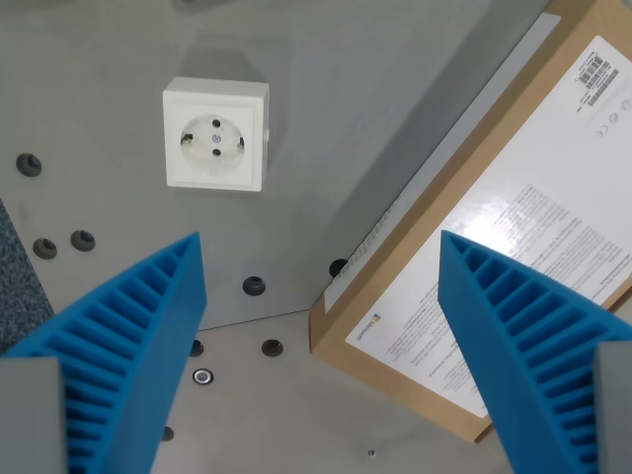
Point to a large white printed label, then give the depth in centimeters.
[533, 237], 39 cm
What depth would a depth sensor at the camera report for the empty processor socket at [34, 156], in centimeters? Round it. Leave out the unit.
Can't see any empty processor socket
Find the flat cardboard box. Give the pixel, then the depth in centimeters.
[395, 257], 40 cm
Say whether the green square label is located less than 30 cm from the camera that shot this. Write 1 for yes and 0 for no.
Can't see any green square label
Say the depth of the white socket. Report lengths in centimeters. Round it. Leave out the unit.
39
